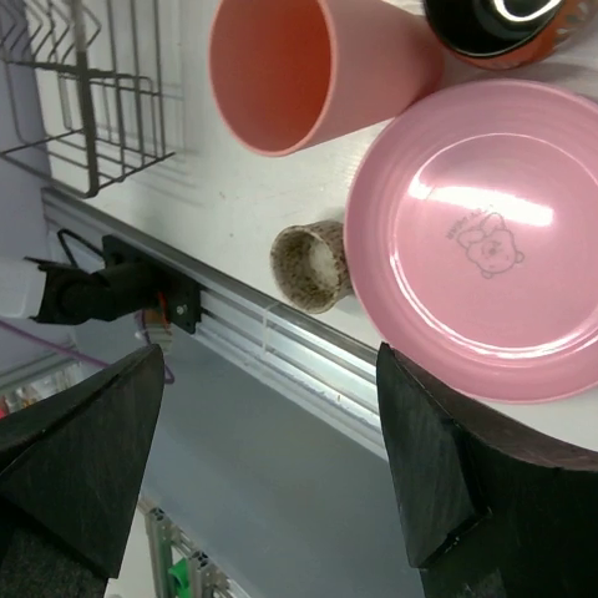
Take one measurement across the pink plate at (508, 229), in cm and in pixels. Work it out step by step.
True span ≈ 19.5 cm
Opposite edges: (509, 81), (509, 401)
Span in pixels = 401 - 81 = 320 px
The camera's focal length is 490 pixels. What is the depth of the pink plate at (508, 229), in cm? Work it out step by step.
Distance from the camera = focal length * true span / span in pixels = 490 * 19.5 / 320 = 29.9 cm
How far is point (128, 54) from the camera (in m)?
0.513
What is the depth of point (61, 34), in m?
0.566
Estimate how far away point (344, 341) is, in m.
0.436
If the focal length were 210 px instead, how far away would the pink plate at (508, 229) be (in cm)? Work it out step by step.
Distance from the camera = focal length * true span / span in pixels = 210 * 19.5 / 320 = 12.8 cm
